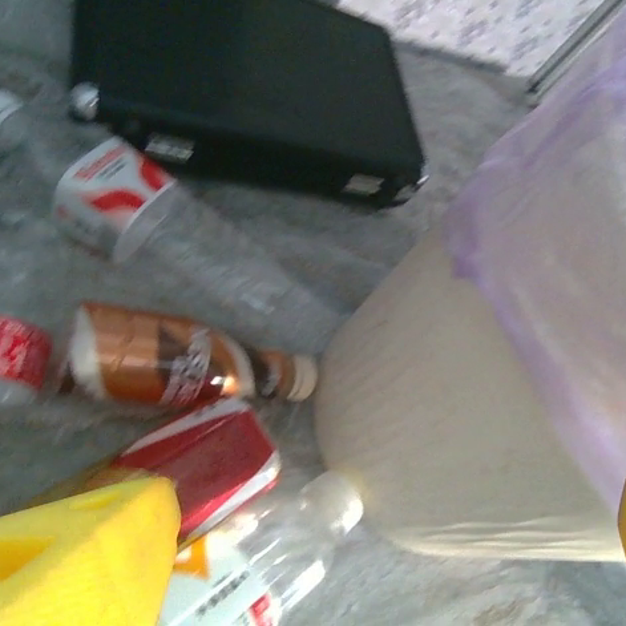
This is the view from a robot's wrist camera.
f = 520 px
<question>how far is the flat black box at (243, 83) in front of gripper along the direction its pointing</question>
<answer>38.7 cm</answer>
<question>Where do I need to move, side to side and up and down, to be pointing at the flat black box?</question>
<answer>left by 12.3 cm, up by 5.6 cm</answer>
